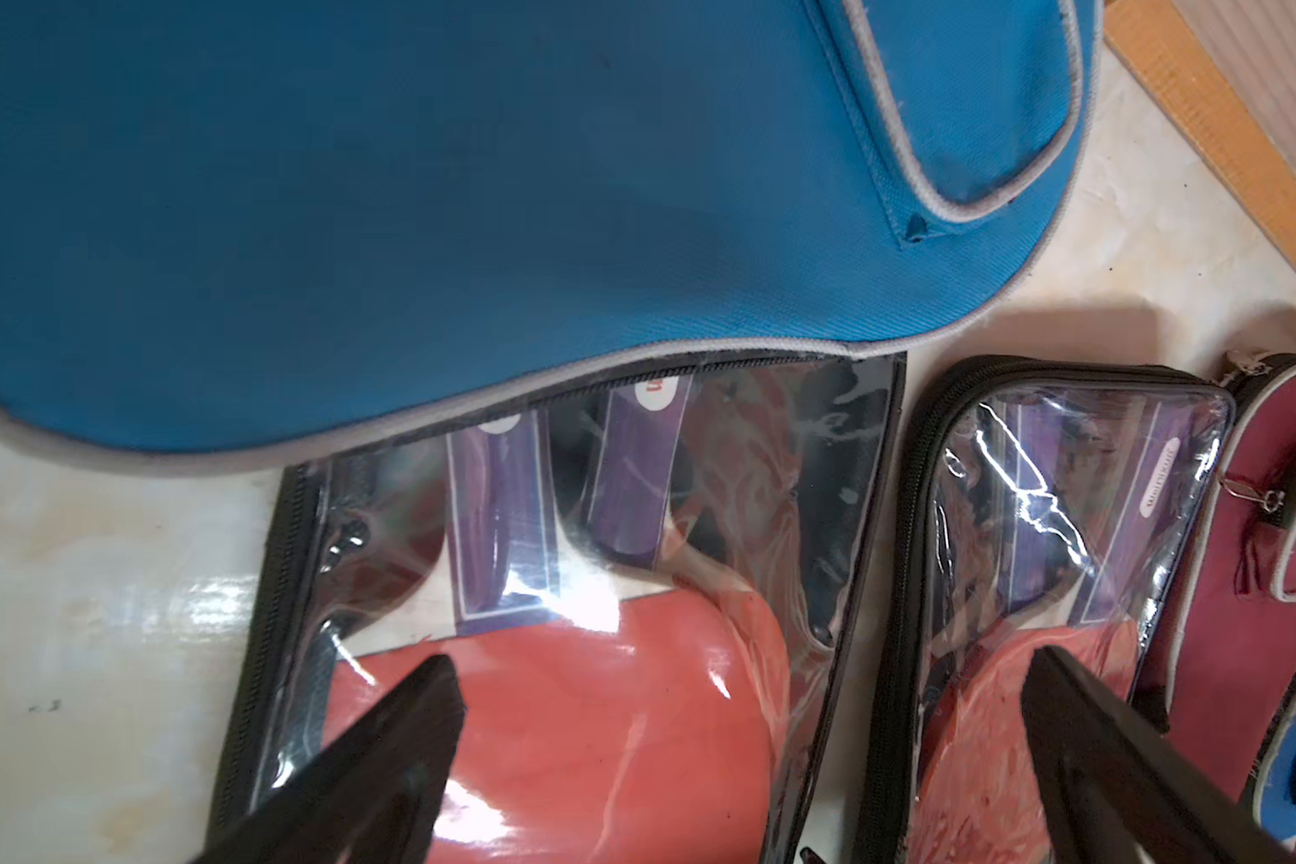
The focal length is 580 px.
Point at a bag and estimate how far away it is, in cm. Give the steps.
Position in the image: (616, 543)
Endpoints: (267, 548), (845, 646)
Apparent size = sqrt((845 - 267)**2 + (646 - 548)**2) = 586 px
True size ~ 17.8 cm
Distance from the camera = focal length * true size / apparent size = 580 * 17.8 / 586 = 17.6 cm
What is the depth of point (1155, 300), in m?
0.285
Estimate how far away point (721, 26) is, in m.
0.122
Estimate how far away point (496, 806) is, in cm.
15.9
